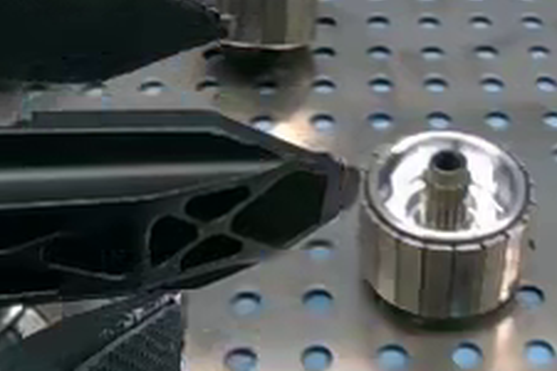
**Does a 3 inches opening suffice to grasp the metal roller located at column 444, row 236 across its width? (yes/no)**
Yes

